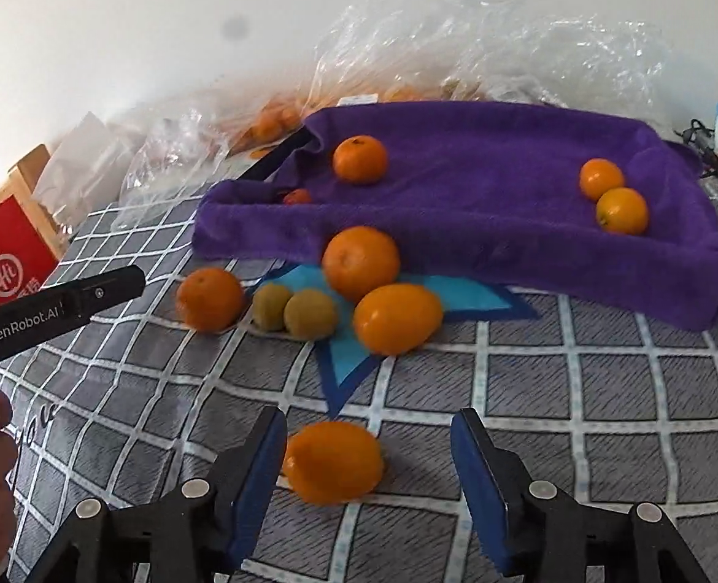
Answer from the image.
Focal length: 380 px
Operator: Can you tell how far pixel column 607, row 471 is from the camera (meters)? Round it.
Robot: 0.11 meters
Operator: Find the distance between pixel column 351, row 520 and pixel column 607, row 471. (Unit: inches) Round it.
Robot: 4 inches
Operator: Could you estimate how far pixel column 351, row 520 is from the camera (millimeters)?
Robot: 119 millimeters
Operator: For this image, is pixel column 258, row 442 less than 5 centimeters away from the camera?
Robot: No
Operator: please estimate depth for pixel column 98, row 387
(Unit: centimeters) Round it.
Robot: 20 centimeters
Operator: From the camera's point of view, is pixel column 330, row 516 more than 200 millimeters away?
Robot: No
